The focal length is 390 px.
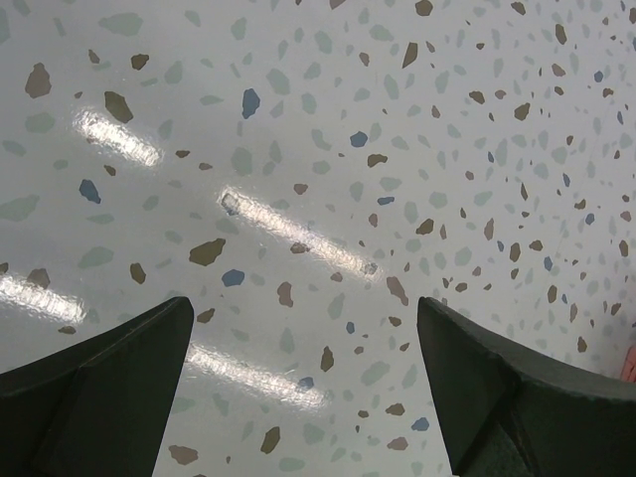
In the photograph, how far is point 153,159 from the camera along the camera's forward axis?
9.81 inches

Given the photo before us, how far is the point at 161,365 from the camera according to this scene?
11.8 centimetres

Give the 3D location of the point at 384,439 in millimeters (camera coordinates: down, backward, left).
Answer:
(166, -322, -50)

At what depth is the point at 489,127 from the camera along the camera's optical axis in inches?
14.20

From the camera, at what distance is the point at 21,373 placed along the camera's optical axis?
7.9 centimetres

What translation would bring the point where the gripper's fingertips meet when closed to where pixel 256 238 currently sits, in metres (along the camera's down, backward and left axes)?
(-0.027, -0.129, 0.040)

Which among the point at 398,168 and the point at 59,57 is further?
the point at 398,168

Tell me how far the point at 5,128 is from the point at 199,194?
11.1cm

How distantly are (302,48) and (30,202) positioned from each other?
20.7 centimetres

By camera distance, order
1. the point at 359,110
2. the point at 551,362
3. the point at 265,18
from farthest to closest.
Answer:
the point at 359,110
the point at 265,18
the point at 551,362

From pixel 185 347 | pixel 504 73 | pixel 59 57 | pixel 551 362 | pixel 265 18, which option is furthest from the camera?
pixel 504 73

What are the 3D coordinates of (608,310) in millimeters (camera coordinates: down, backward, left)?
(79, -437, -325)

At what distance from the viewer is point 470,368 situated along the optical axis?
9.7 cm

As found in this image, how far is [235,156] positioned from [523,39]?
0.311 metres

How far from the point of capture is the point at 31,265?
0.737ft

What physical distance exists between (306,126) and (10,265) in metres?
0.207

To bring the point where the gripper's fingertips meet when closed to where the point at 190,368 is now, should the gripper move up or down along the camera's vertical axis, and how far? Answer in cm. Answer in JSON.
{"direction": "down", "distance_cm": 6.1}

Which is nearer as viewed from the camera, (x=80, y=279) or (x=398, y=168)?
(x=80, y=279)

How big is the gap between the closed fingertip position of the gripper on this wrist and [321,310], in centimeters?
15.2

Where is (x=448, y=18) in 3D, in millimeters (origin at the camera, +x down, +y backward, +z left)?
(-198, -340, -110)

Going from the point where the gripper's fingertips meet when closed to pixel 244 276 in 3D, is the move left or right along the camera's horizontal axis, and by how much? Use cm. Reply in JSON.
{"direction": "left", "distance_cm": 4.8}

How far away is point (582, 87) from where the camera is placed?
1.351ft

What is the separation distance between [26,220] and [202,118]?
0.121 meters

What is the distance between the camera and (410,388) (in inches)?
13.07

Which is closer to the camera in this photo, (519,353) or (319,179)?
(519,353)

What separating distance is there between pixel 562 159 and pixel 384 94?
8.71 inches

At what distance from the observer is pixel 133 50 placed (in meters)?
0.243
